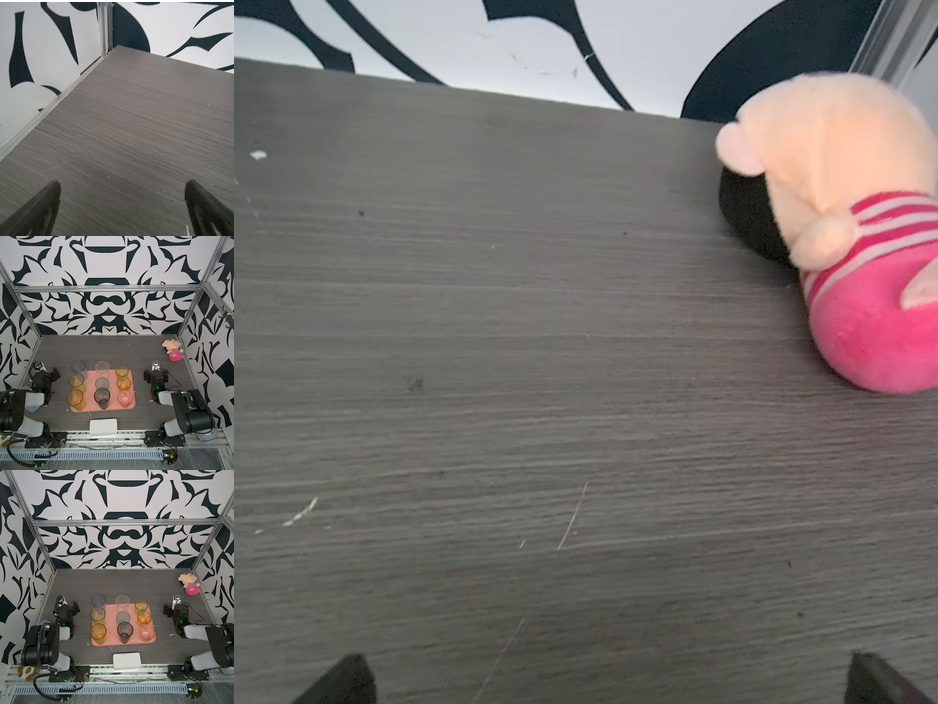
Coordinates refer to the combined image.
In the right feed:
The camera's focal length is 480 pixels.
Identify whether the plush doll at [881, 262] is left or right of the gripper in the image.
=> Pretty sure it's right.
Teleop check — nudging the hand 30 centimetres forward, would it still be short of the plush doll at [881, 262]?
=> Nope
